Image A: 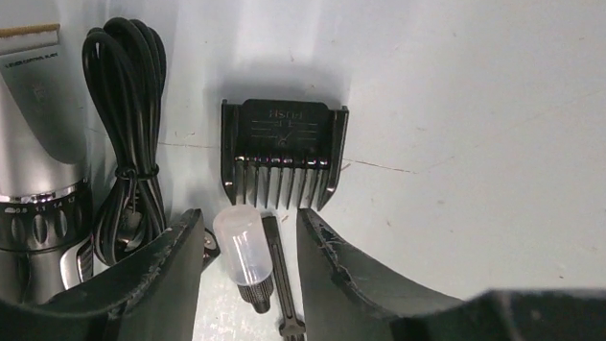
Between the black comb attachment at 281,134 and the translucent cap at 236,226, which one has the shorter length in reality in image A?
The translucent cap.

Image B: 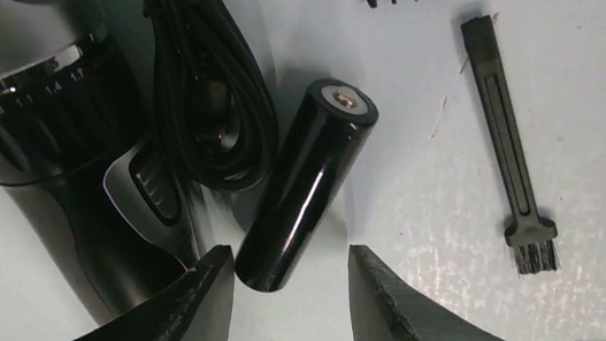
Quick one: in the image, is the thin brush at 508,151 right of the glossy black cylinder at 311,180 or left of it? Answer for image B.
Right.

